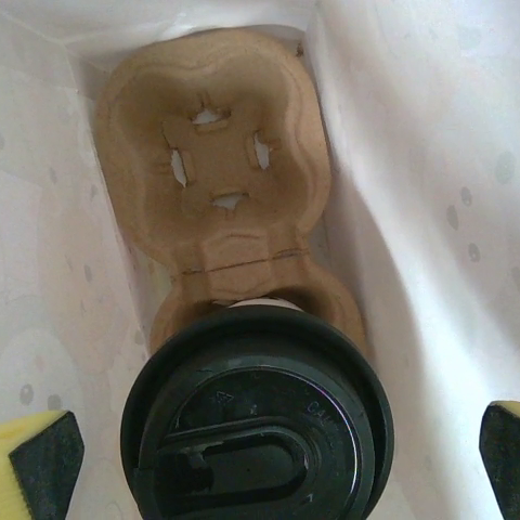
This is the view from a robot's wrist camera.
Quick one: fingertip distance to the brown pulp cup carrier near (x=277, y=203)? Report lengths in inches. 5.9
